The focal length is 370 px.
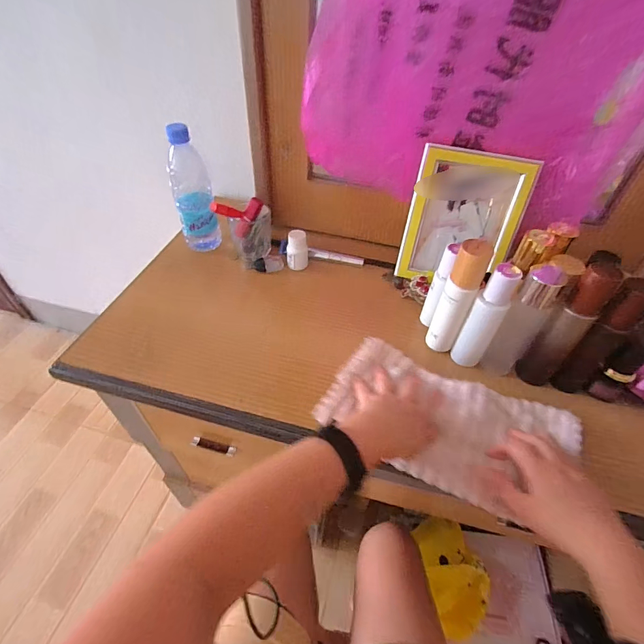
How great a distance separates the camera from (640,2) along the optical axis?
1.333ft

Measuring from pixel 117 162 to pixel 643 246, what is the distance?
1.697 metres

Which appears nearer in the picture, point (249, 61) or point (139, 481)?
point (249, 61)

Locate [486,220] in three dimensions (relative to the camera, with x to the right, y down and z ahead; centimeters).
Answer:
(26.5, -16.4, 59.4)

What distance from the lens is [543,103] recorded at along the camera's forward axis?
1.638 ft

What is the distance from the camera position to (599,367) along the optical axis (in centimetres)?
48.6

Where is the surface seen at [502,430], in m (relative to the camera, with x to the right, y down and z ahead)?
(0.220, 0.132, 0.449)

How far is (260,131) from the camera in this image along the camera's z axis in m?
0.604

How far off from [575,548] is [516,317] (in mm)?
256

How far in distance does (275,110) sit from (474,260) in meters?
0.395

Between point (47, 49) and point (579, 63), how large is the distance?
1472 mm

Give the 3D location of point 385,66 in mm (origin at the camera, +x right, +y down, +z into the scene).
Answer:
(86, -347, 500)

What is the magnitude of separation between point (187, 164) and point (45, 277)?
128.2cm

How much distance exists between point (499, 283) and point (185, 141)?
1.643 ft

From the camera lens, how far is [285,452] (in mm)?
303

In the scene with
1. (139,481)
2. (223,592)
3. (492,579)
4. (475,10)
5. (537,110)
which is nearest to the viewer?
(223,592)

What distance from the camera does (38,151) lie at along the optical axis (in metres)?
1.301

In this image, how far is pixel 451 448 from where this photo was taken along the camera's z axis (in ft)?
1.425

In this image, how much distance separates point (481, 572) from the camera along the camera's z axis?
809 millimetres

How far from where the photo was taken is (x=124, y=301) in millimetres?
592

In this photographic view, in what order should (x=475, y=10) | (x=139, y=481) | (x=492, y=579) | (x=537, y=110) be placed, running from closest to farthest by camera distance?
1. (x=475, y=10)
2. (x=537, y=110)
3. (x=492, y=579)
4. (x=139, y=481)

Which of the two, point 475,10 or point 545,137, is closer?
point 475,10

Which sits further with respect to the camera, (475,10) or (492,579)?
(492,579)
